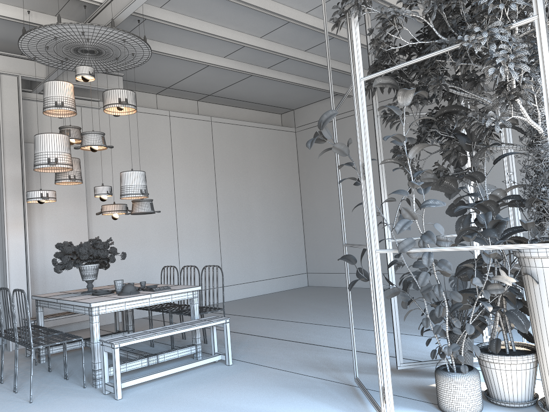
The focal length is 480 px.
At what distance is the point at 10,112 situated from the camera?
22.3 ft

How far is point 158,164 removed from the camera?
9.04 metres

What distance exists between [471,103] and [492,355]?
1706 mm

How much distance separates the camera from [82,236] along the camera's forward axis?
7751 millimetres

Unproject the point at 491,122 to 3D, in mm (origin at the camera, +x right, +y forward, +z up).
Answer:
(1207, 2646, 464)

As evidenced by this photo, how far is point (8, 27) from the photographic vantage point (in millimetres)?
6355

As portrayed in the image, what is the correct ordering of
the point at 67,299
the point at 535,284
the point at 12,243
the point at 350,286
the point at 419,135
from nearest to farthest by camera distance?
1. the point at 535,284
2. the point at 350,286
3. the point at 419,135
4. the point at 67,299
5. the point at 12,243

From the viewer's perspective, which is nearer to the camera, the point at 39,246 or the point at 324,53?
the point at 39,246

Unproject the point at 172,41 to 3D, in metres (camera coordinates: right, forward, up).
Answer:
(-1.54, 7.20, 2.49)

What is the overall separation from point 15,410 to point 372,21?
6511 mm

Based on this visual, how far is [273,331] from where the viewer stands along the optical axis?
6414mm

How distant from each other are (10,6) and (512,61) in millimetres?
5779

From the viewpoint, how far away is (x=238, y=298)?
394 inches

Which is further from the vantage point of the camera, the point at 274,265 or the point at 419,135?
the point at 274,265

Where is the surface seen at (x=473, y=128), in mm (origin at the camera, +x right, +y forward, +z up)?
(1165, 2789, 455)

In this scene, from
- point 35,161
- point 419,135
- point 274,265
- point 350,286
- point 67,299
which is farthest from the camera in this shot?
point 274,265

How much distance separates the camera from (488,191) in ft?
12.8

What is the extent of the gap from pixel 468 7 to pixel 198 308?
5626 mm

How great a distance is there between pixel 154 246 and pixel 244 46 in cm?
397

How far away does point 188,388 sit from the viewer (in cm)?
420

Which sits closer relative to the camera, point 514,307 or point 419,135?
point 514,307

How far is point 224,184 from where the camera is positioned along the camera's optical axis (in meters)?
10.1

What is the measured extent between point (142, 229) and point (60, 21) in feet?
14.3
